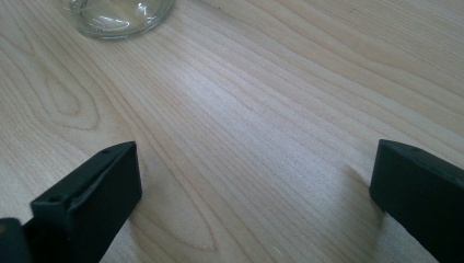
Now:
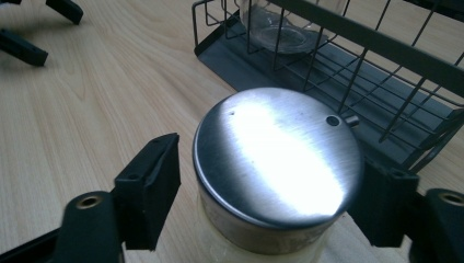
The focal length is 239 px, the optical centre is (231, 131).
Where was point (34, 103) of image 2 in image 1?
out of view
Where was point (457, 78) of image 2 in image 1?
moved
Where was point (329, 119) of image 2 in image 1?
moved
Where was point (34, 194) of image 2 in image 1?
out of view
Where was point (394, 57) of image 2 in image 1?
moved
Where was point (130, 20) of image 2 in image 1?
out of view
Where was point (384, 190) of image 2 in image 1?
on the gripper
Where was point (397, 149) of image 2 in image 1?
out of view
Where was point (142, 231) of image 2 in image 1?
on the gripper
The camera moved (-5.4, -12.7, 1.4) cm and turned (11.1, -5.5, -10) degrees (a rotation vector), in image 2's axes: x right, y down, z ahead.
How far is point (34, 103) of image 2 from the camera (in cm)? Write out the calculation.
Match in image 1: out of view, so can't triangulate
Estimated depth ≈ 23.2 cm
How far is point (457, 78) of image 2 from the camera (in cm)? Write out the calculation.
Match in image 1: it moved, so can't triangulate
Estimated depth ≈ 9.6 cm
